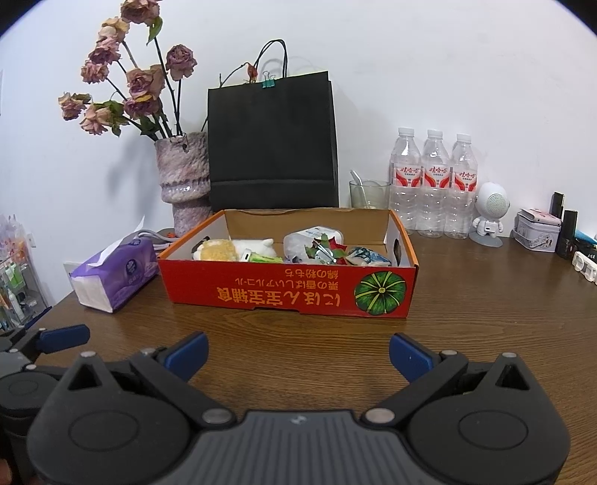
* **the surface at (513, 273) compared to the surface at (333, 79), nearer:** the surface at (513, 273)
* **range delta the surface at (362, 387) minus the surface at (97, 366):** 167 mm
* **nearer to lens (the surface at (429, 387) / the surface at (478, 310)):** the surface at (429, 387)
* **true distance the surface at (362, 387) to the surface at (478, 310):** 205 mm
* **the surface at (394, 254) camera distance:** 413 mm
